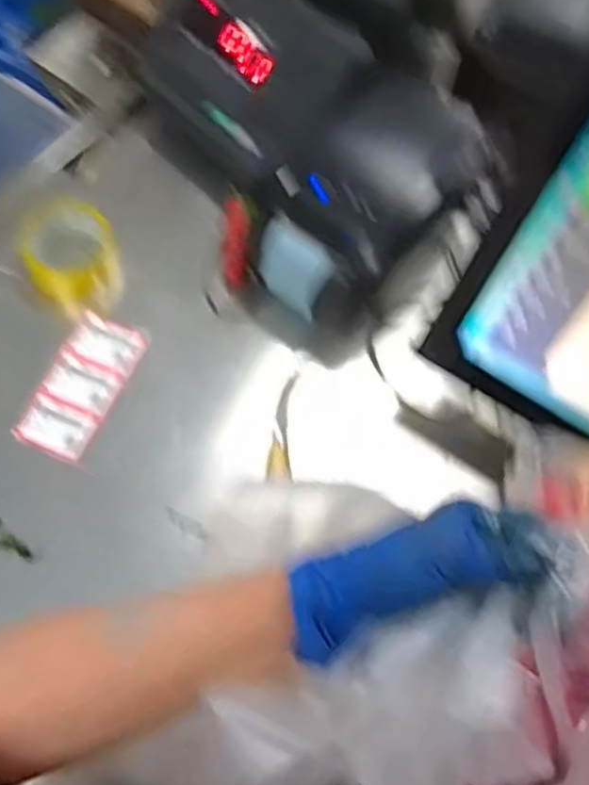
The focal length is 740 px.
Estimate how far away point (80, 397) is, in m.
0.741
